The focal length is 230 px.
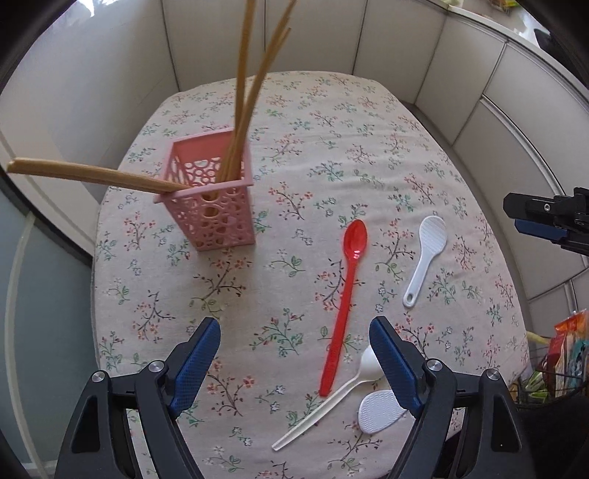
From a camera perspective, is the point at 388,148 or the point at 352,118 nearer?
the point at 388,148

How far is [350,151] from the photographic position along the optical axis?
12.68 inches

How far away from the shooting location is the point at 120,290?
0.204m

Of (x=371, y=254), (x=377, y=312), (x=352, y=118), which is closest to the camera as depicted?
(x=377, y=312)

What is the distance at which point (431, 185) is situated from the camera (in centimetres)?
30.3

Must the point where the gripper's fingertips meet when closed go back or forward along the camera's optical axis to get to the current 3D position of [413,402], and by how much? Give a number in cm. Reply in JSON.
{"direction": "back", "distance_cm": 7.1}

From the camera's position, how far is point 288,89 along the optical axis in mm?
404

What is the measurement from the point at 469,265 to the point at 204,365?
329mm

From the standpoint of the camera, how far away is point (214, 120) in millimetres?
345

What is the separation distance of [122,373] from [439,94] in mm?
1379

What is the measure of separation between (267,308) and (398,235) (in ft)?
0.586

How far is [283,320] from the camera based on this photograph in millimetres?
212

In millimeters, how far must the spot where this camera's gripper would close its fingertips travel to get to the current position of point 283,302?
90

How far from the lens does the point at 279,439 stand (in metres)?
0.162

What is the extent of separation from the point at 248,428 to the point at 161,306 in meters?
0.151

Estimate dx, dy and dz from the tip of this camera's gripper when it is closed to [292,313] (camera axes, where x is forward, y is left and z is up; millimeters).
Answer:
(85, 3, -17)

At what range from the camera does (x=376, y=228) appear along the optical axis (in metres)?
0.262

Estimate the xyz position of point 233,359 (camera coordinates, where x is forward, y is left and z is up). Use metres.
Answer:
(0.193, 0.058, -0.094)

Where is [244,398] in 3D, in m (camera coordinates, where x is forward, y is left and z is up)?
(0.178, 0.048, -0.129)

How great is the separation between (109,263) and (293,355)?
0.803 feet

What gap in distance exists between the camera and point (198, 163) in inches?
8.23

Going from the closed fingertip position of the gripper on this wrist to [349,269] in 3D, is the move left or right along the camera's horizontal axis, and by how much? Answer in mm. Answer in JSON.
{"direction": "right", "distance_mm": 56}

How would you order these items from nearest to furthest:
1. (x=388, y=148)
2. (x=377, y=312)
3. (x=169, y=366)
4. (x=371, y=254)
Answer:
(x=169, y=366) < (x=377, y=312) < (x=371, y=254) < (x=388, y=148)

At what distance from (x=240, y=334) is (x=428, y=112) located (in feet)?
4.223

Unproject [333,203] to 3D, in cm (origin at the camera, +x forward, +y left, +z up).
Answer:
(27.2, -4.6, 6.9)

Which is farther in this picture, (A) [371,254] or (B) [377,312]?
(A) [371,254]

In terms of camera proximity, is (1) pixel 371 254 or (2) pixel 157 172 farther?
(2) pixel 157 172
